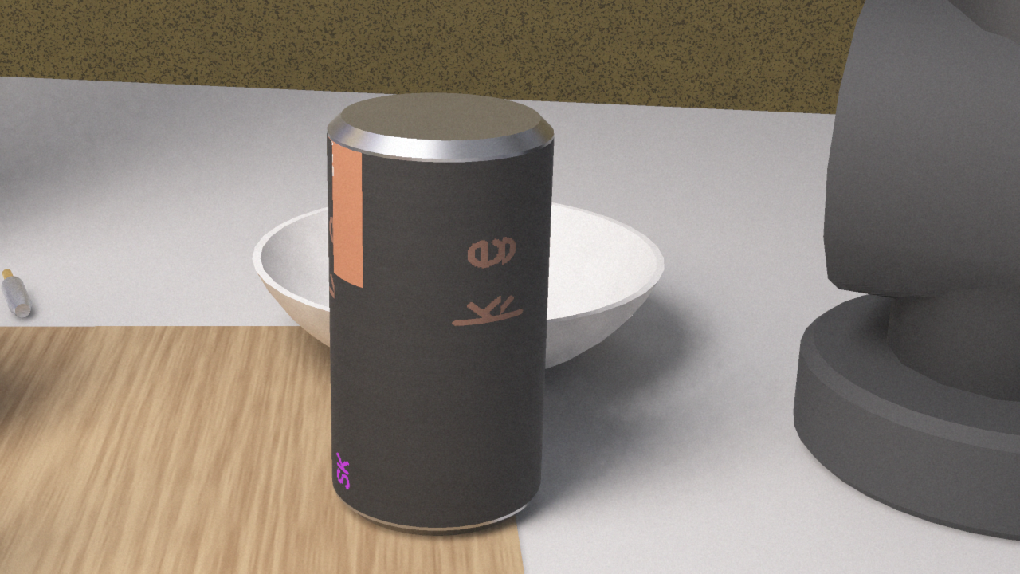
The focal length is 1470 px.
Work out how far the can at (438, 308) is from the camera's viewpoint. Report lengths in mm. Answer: 412 millimeters.
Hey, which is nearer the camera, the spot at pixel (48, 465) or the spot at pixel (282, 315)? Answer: The spot at pixel (48, 465).
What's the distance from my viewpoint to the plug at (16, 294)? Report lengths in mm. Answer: 597 millimeters.
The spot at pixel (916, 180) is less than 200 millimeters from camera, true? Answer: No.
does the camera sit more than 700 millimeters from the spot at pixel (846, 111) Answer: No.
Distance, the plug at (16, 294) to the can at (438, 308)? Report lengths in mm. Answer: 259 millimeters.
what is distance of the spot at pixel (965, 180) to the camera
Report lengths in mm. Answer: 435 millimeters.
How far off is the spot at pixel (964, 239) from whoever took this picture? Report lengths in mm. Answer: 443 millimeters.
